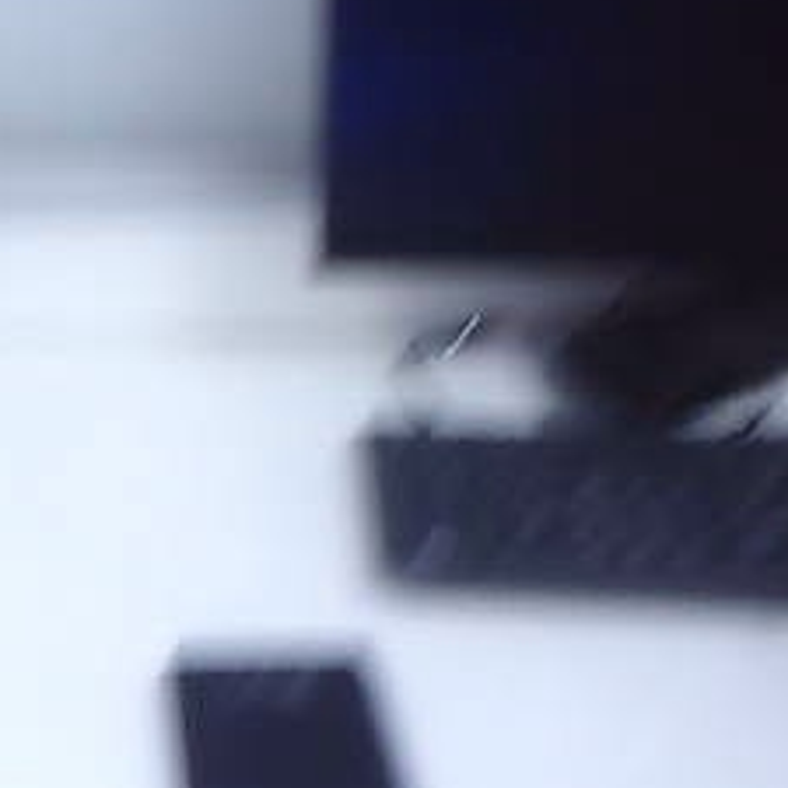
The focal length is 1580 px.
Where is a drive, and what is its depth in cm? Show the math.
Location: (288, 761)
Edges: (175, 770), (392, 762)
Span in pixels = sqrt((392 - 175)**2 + (770 - 762)**2) = 217 px
Actual span ~ 7.9 cm
Depth = focal length * actual span / span in pixels = 1580 * 7.9 / 217 = 57.5 cm
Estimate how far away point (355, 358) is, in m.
0.886
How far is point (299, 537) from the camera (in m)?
0.724
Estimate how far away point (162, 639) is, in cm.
65.5
